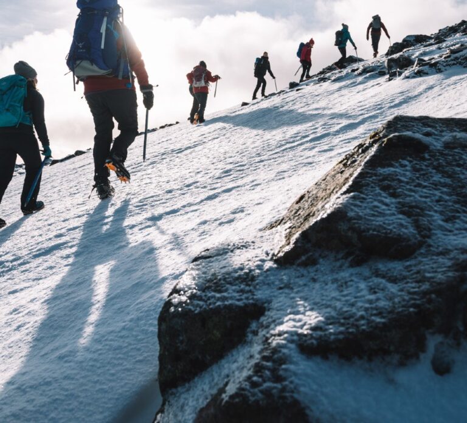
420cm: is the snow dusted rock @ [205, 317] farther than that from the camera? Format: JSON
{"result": false}
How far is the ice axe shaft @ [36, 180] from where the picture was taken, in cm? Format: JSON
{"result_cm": 441}
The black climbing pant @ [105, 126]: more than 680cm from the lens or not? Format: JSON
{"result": false}
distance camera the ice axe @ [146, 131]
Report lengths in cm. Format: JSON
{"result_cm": 468}
